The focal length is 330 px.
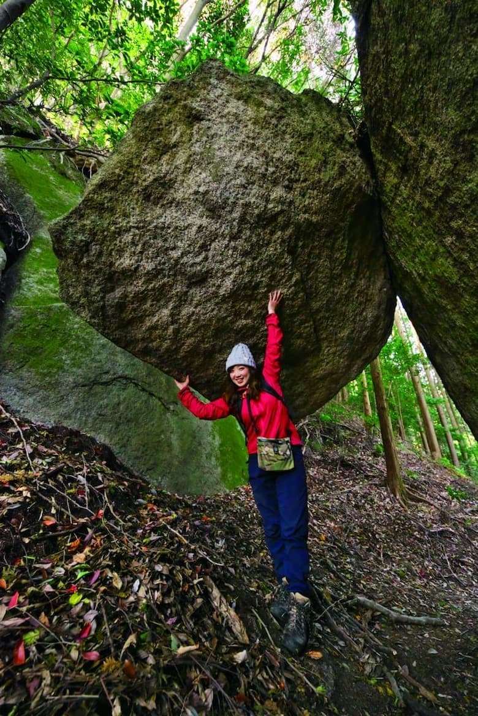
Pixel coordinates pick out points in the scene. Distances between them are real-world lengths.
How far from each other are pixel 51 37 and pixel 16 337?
396 cm

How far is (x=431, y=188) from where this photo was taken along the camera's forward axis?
2451mm

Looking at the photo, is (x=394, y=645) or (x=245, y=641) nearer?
(x=245, y=641)

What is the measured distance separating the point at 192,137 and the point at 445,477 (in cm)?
1275

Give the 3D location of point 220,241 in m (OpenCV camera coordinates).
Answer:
(-0.17, -1.06, 3.03)

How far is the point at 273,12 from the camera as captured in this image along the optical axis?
858cm

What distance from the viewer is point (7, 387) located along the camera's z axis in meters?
4.02

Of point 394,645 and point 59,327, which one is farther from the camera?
point 59,327

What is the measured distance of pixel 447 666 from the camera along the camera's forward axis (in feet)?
10.2

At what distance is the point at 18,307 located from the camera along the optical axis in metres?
4.50

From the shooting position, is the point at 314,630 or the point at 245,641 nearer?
the point at 245,641

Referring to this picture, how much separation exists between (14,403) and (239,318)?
2.89 meters

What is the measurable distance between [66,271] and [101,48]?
33.0 ft

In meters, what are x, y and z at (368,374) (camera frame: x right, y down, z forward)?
(5.51, 0.69, 14.14)

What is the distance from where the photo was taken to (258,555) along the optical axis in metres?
3.94

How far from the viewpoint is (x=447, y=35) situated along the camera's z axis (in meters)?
1.95

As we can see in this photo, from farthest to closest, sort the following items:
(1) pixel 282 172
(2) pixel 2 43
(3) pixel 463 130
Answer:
(2) pixel 2 43 → (1) pixel 282 172 → (3) pixel 463 130

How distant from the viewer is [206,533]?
374 centimetres

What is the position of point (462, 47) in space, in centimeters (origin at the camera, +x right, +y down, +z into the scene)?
(128, -177, 190)

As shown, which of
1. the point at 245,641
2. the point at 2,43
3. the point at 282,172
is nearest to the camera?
the point at 245,641

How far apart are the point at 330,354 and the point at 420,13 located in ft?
8.85

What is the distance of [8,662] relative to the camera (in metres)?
1.68

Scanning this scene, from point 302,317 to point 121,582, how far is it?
2761mm
